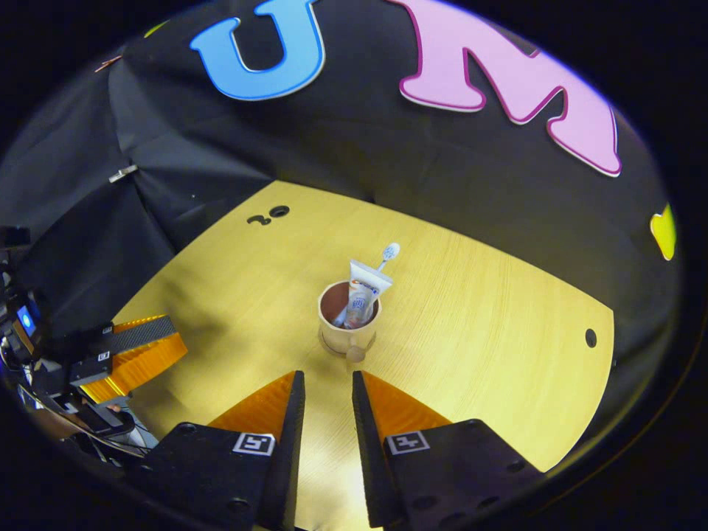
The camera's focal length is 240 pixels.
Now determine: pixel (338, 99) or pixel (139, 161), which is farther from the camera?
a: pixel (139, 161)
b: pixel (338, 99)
a: pixel (139, 161)
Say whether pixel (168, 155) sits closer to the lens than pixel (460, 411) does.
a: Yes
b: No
b: No
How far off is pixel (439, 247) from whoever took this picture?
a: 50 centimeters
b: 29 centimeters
a: 50 centimeters
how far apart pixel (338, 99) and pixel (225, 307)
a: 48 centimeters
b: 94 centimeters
a: 48 centimeters
